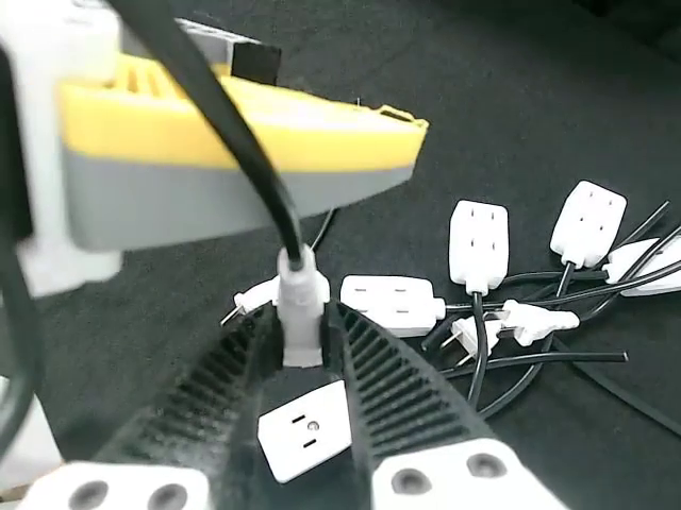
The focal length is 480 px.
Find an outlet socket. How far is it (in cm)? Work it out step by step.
Position in the image: (304, 427)
Edges: (293, 399), (324, 461)
Apparent size = √((324 - 293)² + (461 - 399)²) = 69 px
Real size ≈ 3.0 cm
Distance from the camera = focal length · real size / apparent size = 480 · 3.0 / 69 = 20.9 cm
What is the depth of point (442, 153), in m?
0.323
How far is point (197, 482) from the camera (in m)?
0.071
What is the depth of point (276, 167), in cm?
7.5
